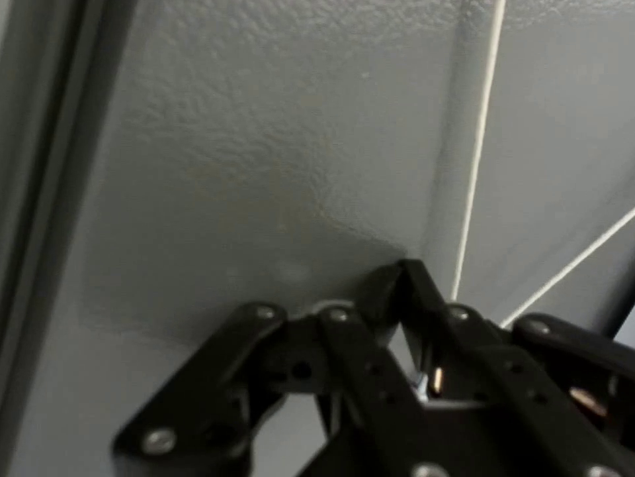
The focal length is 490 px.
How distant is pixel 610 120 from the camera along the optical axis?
201mm

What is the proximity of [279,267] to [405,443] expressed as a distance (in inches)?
2.63

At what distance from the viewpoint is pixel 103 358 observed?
115 millimetres

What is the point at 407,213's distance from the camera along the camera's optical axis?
5.97 inches

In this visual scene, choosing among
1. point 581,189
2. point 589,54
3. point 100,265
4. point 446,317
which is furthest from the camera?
point 581,189

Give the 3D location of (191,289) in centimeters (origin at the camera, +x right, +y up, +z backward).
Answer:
(-3.1, -1.3, -12.0)

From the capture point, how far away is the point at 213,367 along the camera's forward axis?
10.3cm

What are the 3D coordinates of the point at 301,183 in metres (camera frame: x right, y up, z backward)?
(-0.004, 0.014, -0.123)

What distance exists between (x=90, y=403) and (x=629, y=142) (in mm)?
235

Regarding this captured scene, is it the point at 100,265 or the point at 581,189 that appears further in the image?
the point at 581,189

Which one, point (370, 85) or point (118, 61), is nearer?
point (118, 61)

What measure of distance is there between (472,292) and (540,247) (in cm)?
4.3

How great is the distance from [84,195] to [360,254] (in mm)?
81

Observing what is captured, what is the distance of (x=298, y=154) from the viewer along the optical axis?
0.119 metres

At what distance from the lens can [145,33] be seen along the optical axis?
88 millimetres

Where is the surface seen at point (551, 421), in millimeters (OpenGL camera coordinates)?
(39, -30, -82)

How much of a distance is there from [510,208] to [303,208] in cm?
10.0

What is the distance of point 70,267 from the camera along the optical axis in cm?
10.1

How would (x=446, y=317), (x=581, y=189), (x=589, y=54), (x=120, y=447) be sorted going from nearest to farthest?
1. (x=120, y=447)
2. (x=446, y=317)
3. (x=589, y=54)
4. (x=581, y=189)

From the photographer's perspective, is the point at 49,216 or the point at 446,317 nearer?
the point at 49,216

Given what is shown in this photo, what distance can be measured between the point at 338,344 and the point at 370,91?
0.063 meters

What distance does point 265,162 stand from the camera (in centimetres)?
11.5

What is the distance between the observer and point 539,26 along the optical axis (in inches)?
5.91
